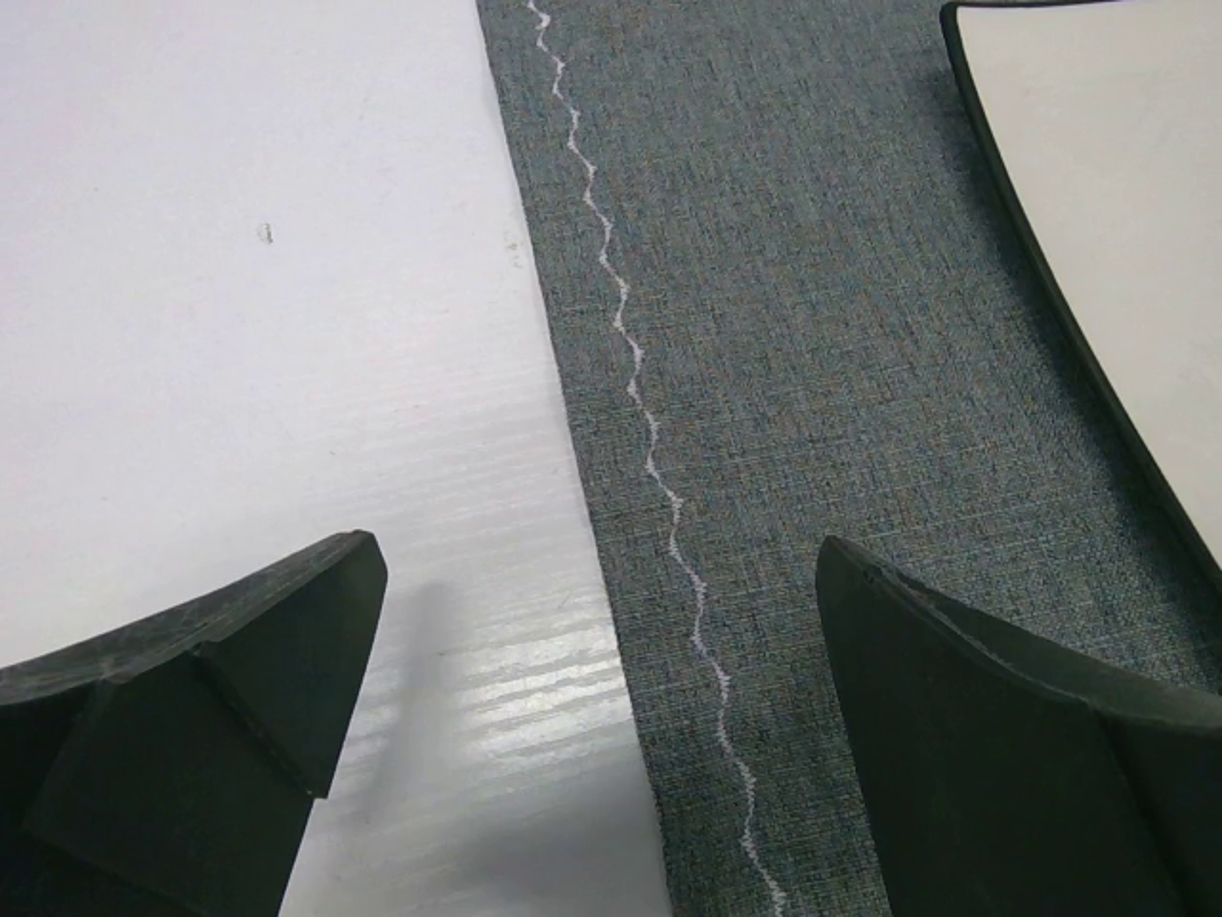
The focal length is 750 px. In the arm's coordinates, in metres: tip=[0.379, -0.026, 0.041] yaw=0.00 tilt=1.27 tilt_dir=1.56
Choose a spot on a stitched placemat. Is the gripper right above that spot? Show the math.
Stitched placemat: at (808, 339)
Where the gripper would land: (600, 584)
Error right in the image ≈ 0.056 m
Error up in the image ≈ 0.068 m
Image right, in the arm's axes = (cos(yaw), sin(yaw)) = (cos(0.00), sin(0.00)) = (1.000, 0.000)
Image up, in the arm's axes = (-sin(yaw), cos(yaw)) = (0.000, 1.000)
Move = error right × image right + error up × image up = 0.056 × (1.000, 0.000) + 0.068 × (0.000, 1.000) = (0.056, 0.068) m
Target = tip + move = (0.379, -0.026) + (0.056, 0.068) = (0.435, 0.042) m
Distance to move = √(0.056² + 0.068²) = 0.088 m
Lined up (within 0.02 m)? 0.088 ≥ 0.02, so no
